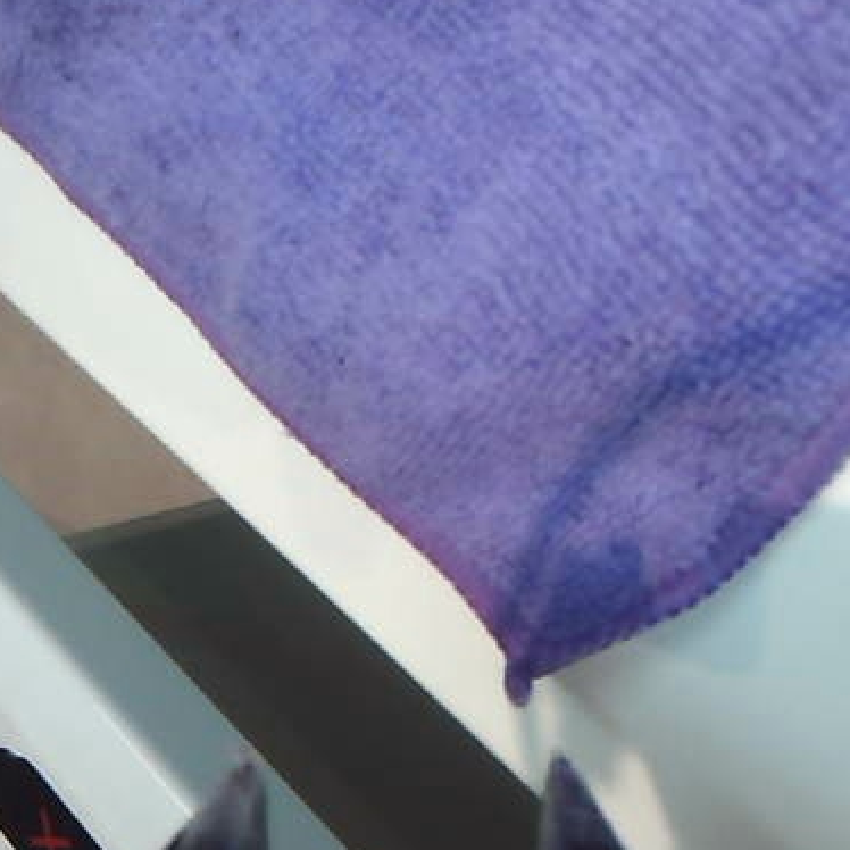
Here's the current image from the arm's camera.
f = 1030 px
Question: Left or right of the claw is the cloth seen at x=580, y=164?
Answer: Should be right.

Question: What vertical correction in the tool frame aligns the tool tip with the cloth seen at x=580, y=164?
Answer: 3.8 cm up relative to the gripper axis.

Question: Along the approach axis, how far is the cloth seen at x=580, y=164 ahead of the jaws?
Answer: Close to 5.6 cm.

